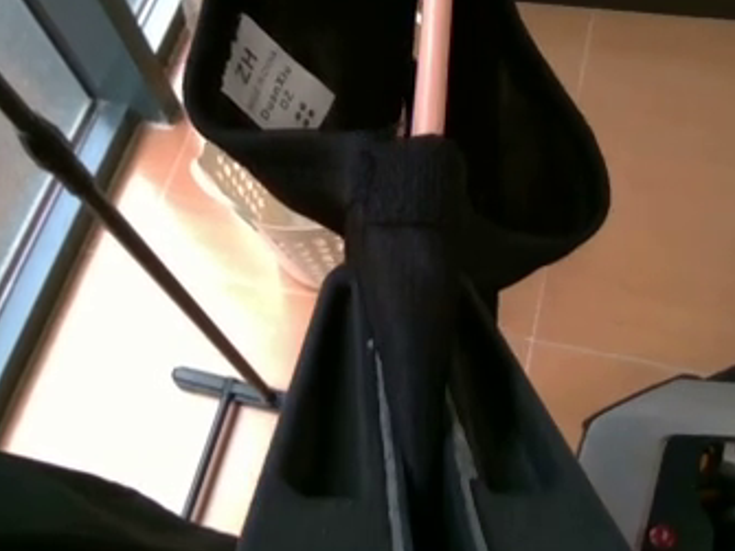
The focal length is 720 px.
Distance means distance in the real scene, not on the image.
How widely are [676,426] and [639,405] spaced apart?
5.4 cm

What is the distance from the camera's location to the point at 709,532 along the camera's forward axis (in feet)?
2.979

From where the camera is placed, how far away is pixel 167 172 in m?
1.617

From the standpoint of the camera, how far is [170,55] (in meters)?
1.734

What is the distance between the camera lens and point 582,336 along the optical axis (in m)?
1.321

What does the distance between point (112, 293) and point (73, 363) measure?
0.167 meters

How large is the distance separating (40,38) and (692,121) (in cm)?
133.8

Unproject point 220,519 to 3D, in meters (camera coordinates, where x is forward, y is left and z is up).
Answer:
(1.225, 0.258, -0.428)

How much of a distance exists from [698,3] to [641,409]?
1020mm

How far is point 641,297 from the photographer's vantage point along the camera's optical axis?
134.0 centimetres

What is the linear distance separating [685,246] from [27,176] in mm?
1316

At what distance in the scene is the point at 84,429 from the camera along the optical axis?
1.354 meters

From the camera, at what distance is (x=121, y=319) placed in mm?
1456

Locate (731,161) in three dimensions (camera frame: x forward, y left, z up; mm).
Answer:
(1435, -715, 223)

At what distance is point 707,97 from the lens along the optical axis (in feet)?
4.951

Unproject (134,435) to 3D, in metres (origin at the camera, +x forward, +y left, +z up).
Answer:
(1.330, 0.442, -0.305)

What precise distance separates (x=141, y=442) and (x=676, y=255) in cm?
107.0

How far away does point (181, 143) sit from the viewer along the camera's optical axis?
64.90 inches

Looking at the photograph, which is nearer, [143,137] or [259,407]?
[259,407]
